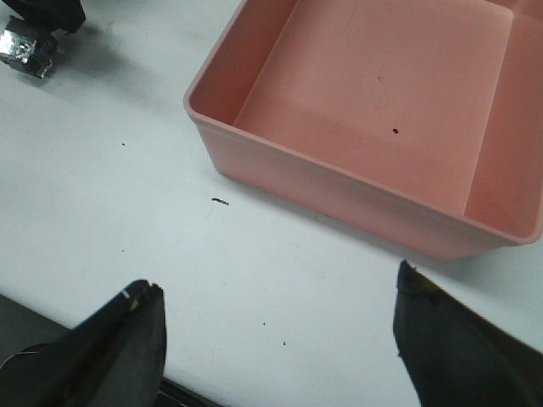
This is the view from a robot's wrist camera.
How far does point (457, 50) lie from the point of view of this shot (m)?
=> approximately 0.43 m
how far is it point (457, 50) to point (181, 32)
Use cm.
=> approximately 28 cm
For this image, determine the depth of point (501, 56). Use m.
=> approximately 0.43 m
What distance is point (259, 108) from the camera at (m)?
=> approximately 0.39 m
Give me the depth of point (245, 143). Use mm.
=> approximately 280 mm
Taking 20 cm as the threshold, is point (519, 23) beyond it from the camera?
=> yes
